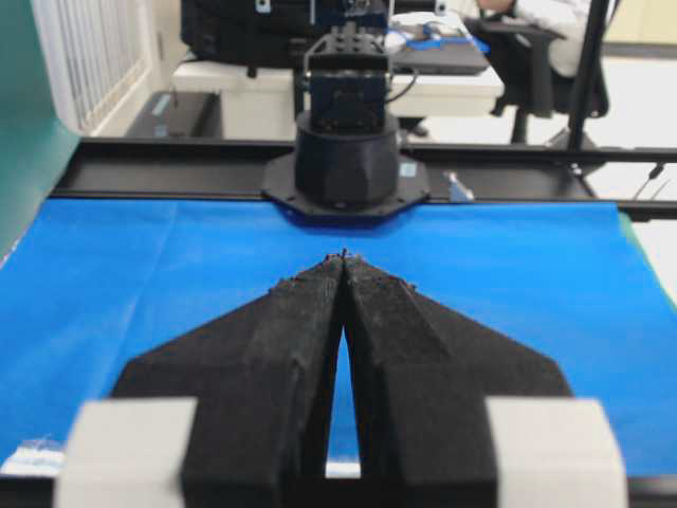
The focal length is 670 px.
Input: Now find how far the surface at (398, 247) is from the surface at (525, 212). Roughly is fine.
Output: 0.16 m
Input: Taking depth into account, what's the distance between the surface at (177, 142) and the surface at (28, 385)? Roughly is fine.
Output: 0.48 m
Input: What's the depth to the surface at (398, 247)? Roughly is fine.
Output: 0.72 m
Input: Depth check: is the surface at (661, 90) in front of the surface at (177, 142) from the camera's point of view?
Output: no
